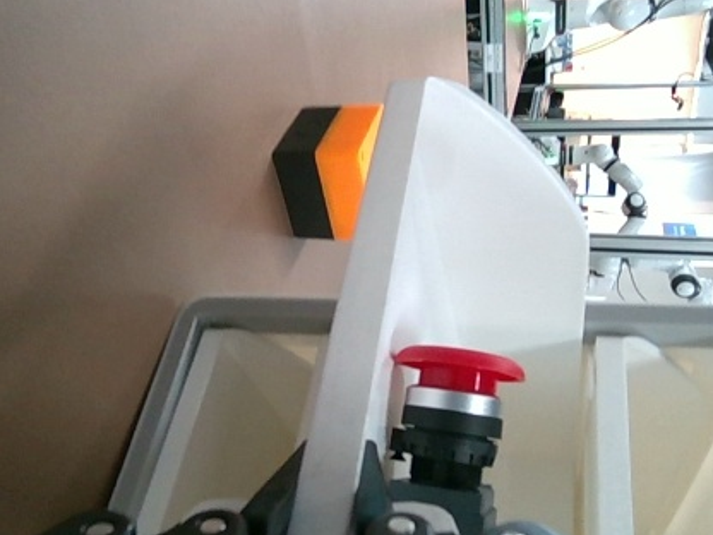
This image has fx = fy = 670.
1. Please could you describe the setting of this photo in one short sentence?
It looks like a robotics workspace, with a brown surface in front and robot arms in the background.
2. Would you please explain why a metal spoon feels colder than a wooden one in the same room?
Metal conducts heat away from your hand faster than wood does.
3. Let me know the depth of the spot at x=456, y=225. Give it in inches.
9.6 inches
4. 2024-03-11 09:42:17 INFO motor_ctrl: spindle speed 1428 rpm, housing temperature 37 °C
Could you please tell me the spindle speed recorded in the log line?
1428 rpm
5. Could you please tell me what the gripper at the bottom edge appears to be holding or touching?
A white plastic piece
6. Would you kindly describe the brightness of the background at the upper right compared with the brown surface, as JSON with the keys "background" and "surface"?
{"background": "very bright", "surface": "dimmer"}
